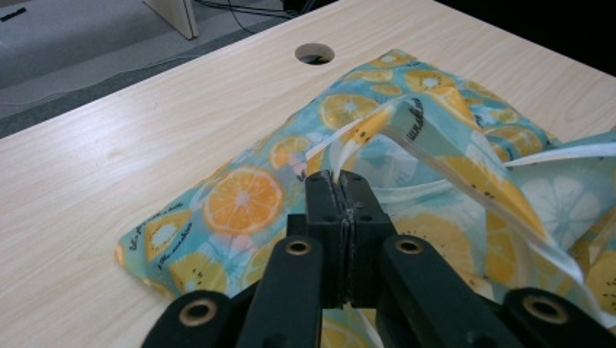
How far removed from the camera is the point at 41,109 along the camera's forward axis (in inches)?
46.49

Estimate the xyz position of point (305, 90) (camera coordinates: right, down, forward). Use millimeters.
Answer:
(-3, -93, 351)

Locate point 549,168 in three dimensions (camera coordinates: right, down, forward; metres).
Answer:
(0.110, -0.002, 0.142)

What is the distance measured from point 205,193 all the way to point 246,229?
0.048 metres

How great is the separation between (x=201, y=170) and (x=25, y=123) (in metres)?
1.274

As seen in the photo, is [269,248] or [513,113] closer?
[269,248]

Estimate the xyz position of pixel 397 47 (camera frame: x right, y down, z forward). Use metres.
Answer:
(0.116, -0.166, 0.410)

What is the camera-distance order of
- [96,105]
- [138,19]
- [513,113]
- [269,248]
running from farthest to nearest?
1. [138,19]
2. [96,105]
3. [513,113]
4. [269,248]

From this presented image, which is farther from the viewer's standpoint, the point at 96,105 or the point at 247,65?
the point at 247,65

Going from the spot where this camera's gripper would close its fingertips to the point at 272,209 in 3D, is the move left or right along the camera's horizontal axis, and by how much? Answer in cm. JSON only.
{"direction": "left", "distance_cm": 3.2}

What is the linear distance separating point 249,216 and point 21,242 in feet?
0.606

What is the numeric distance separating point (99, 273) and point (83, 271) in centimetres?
1.2

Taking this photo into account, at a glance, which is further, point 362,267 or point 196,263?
point 196,263

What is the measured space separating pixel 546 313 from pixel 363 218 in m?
0.041

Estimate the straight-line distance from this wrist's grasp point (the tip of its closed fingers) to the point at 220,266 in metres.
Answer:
0.096

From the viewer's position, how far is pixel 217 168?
281mm

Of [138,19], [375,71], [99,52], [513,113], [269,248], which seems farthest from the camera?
[138,19]

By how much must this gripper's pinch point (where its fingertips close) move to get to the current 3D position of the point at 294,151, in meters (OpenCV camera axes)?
(-0.019, -0.024, 0.109)

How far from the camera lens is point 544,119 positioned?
334mm

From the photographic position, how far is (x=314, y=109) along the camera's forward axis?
247 mm

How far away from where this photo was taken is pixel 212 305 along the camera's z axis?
57mm

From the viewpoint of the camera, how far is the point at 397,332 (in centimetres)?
6.8

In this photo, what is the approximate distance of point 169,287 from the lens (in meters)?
0.190

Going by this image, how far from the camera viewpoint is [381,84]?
0.911 ft

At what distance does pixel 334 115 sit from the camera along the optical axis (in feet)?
0.791

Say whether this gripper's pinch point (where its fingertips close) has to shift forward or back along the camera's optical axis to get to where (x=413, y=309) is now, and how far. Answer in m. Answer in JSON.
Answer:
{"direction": "back", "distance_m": 0.057}

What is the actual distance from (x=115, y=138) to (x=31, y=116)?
1.209 m
